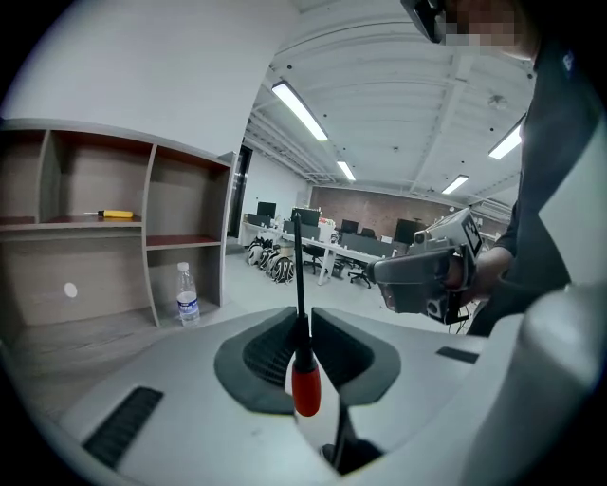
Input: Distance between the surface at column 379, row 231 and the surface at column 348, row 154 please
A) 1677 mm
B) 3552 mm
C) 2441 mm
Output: C) 2441 mm
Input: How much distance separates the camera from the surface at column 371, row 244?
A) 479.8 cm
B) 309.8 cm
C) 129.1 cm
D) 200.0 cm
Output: D) 200.0 cm
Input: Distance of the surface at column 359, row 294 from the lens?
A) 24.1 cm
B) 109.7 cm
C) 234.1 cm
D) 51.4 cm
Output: C) 234.1 cm
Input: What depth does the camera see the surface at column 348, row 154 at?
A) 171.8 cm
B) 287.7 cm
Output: B) 287.7 cm
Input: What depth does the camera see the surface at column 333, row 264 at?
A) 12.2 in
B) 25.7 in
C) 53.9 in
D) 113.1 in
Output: D) 113.1 in
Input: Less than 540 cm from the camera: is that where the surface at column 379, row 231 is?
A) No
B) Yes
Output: B) Yes
